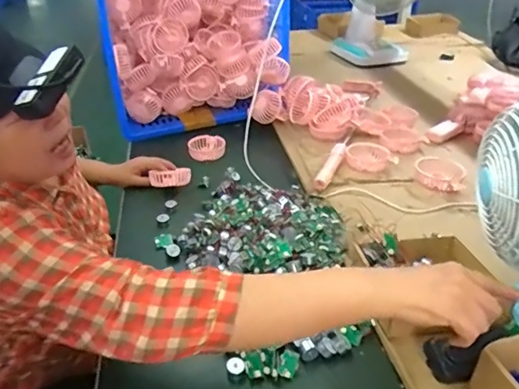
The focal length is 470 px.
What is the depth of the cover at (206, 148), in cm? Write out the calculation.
Opposite edges: (187, 148), (225, 148)
True size ≈ 9.3 cm
Size in the image = 225 − 187 = 38 px
Distance = focal length × true size / size in the image = 470 × 9.3 / 38 = 115.0 cm
